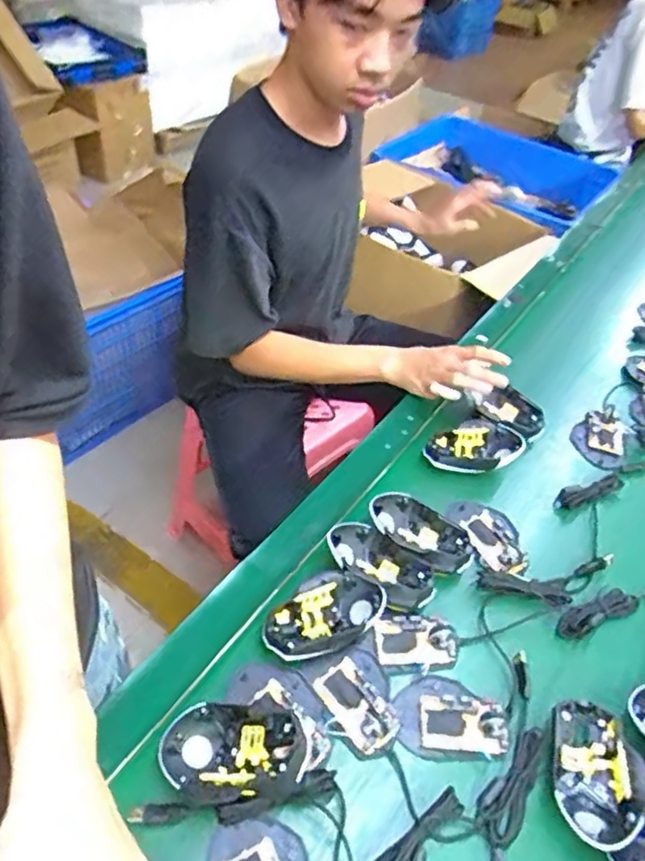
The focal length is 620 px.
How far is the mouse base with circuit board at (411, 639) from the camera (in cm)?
62.2
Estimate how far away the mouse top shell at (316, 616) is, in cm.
62.1
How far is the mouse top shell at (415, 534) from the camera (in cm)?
69.3
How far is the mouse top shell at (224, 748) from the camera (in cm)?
51.6
